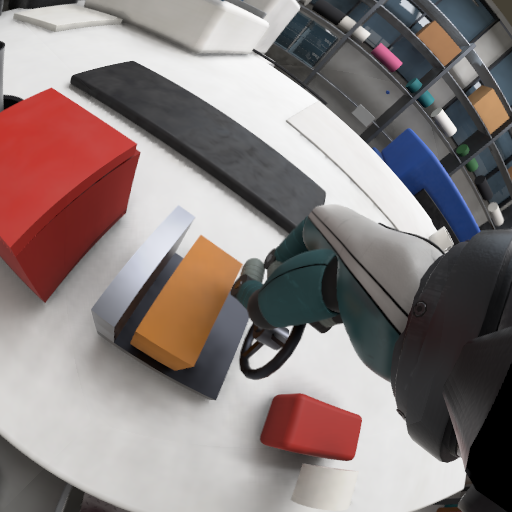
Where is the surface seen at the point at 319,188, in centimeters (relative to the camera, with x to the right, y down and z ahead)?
(13.2, -14.0, 48.2)

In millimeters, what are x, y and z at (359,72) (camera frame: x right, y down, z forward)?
(1595, -2828, 2779)

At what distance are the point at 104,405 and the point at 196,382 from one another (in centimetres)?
8.6

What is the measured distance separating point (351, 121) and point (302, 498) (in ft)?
14.289

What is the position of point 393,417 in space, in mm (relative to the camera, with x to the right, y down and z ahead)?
(244, 287, 318)

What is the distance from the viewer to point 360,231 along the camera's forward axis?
0.084 m

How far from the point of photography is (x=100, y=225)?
194 mm

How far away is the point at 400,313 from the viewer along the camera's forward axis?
0.173 feet

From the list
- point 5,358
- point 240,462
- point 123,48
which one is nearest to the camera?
point 5,358

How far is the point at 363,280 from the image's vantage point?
0.067 meters

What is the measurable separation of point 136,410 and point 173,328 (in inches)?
3.89

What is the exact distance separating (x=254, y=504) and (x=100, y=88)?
61.4 cm

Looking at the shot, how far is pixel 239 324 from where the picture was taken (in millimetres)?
242

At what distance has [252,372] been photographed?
0.155 meters

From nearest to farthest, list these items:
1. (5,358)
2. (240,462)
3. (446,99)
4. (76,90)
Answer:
(5,358)
(240,462)
(76,90)
(446,99)

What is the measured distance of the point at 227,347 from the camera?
8.77 inches

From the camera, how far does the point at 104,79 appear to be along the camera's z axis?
30.1cm

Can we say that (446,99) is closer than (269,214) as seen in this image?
No

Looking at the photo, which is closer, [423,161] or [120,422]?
[120,422]

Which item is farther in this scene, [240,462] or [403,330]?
[240,462]

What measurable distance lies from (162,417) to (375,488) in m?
0.356

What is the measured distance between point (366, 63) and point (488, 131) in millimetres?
2067

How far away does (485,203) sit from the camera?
10.617 feet
